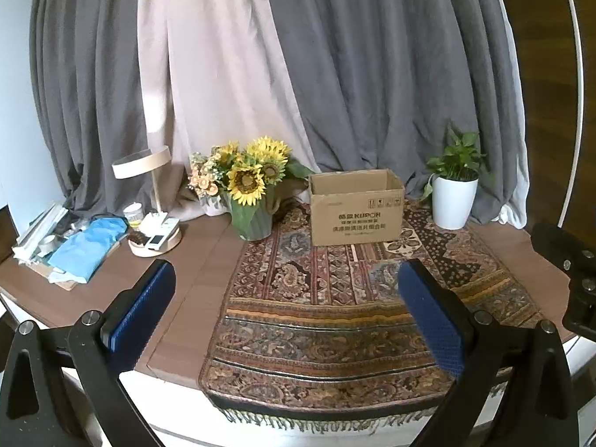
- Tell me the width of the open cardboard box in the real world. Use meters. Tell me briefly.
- Somewhere near 0.231m.
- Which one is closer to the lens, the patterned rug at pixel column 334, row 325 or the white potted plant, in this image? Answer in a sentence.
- The patterned rug sits closer.
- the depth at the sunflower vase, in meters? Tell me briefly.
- About 0.619m.
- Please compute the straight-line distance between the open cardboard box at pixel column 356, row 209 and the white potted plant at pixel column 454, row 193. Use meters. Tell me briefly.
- About 0.280m, straight-line.
